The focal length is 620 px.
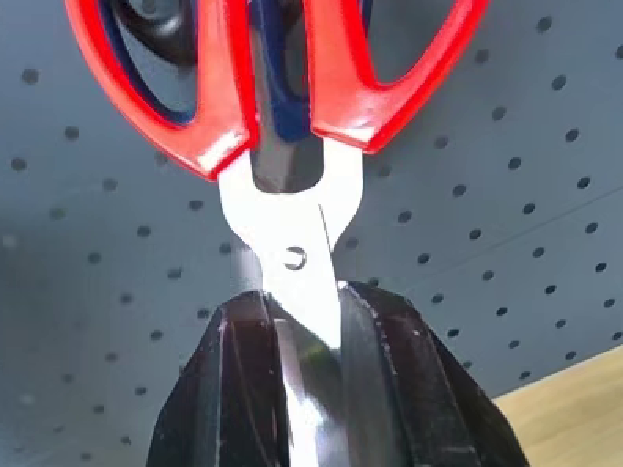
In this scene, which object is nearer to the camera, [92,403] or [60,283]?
[60,283]

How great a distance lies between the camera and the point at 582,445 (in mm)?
292

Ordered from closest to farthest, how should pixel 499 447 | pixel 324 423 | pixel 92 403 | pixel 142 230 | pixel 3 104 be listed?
pixel 499 447 → pixel 324 423 → pixel 3 104 → pixel 142 230 → pixel 92 403

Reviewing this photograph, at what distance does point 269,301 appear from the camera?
0.337 feet

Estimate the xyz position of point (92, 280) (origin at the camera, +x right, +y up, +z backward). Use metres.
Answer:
(-0.091, -0.020, -0.250)

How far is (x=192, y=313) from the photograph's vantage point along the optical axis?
26.8 centimetres

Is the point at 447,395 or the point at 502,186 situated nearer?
the point at 447,395

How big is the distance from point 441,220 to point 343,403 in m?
0.177

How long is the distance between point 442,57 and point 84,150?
0.518 ft

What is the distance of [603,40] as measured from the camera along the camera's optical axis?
0.234 meters

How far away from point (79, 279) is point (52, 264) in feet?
0.040

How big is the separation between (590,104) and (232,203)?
0.192 m

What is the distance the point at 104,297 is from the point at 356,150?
0.186 m

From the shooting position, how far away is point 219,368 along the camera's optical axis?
74 millimetres

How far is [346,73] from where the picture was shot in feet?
0.328

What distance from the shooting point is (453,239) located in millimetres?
271

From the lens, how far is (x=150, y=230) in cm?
24.2

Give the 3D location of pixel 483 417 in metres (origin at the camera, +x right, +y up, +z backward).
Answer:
(0.020, -0.021, -0.073)

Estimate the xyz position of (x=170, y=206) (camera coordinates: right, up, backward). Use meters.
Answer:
(-0.055, 0.010, -0.238)

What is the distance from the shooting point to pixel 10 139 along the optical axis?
213mm

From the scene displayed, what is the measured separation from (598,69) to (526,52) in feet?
0.101

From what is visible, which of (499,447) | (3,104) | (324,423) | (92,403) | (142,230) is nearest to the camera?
(499,447)

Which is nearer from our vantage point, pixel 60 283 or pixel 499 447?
pixel 499 447
